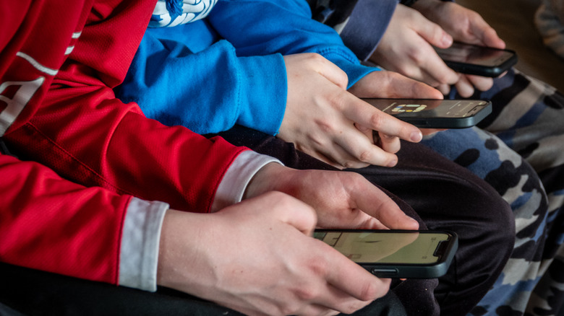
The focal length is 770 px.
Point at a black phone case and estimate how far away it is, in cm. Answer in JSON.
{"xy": [412, 268], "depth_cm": 71.6}
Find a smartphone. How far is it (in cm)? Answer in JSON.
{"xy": [394, 251], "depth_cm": 74.2}
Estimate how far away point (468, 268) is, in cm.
103.9
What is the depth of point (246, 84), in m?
0.909
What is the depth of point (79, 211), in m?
0.697
